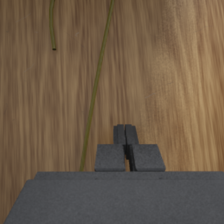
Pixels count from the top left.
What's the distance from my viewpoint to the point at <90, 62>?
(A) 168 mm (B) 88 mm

(A)

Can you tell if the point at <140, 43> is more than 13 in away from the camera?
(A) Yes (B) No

(B)

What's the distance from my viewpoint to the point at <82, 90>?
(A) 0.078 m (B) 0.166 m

(B)

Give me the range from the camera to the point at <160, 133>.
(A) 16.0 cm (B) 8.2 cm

(A)

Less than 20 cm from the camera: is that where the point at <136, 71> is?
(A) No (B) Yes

(B)

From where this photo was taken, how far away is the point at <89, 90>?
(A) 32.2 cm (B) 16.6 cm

(B)

